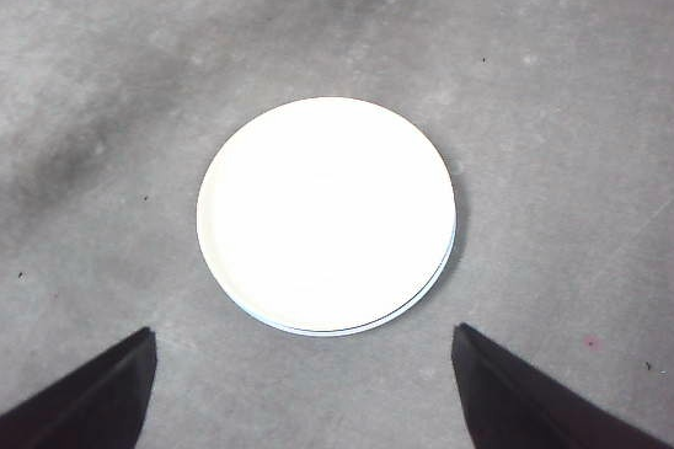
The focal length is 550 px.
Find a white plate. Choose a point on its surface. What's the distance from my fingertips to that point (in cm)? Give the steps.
Where the fingertips would meet: at (308, 344), depth ≈ 12.3 cm
White plate: at (325, 222), depth ≈ 45.7 cm
Ahead = object depth − fingertip depth = 45.7 − 12.3 = 33.4 cm
Right of the fingertips ≈ 1.7 cm
Down from the fingertips ≈ -2.1 cm
Straight-line distance = √(ahead² + right² + down²) = √(33.4² + 1.7² + (-2.1)²) = 33.5 cm
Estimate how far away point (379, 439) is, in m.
0.375
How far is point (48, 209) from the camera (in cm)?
50.3
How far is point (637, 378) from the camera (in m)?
0.373
